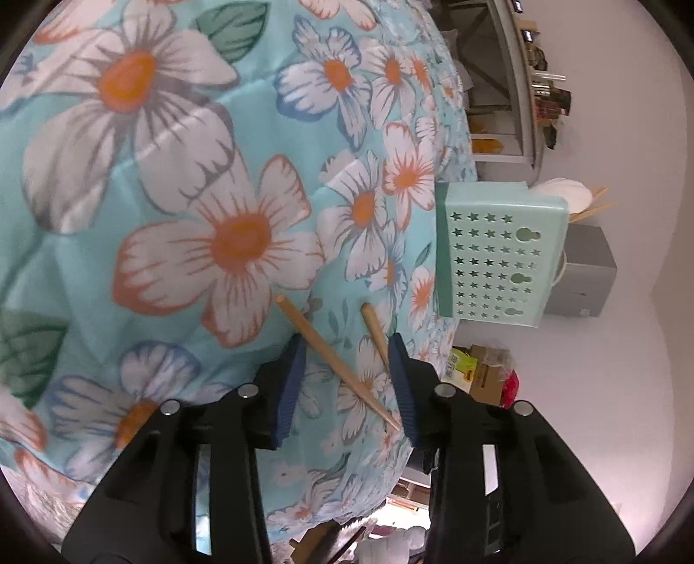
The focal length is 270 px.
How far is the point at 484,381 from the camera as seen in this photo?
1.49 m

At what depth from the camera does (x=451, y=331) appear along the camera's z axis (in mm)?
409

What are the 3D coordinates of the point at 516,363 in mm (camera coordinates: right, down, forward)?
(1367, 707, 1773)

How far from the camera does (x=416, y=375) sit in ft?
0.28

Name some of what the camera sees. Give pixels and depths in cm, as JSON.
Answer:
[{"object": "floral cloth", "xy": [174, 195], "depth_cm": 5.3}]

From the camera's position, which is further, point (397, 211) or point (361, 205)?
point (397, 211)

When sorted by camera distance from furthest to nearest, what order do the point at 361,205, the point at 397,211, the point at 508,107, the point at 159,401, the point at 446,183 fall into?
the point at 508,107 > the point at 446,183 > the point at 397,211 > the point at 361,205 > the point at 159,401

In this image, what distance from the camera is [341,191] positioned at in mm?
110

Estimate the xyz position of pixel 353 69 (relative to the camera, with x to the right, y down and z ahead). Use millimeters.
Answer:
(2, -99, 99)

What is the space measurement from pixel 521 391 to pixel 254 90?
2.24 m

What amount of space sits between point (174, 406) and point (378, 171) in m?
0.14

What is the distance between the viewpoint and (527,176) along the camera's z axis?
5.850 feet

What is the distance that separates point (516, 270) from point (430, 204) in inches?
5.21

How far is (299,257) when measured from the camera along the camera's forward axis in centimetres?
9.7

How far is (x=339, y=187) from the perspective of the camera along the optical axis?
108 millimetres

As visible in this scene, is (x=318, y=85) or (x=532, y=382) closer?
(x=318, y=85)

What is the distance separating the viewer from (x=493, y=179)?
196.0 centimetres

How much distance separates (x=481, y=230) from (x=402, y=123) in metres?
0.13
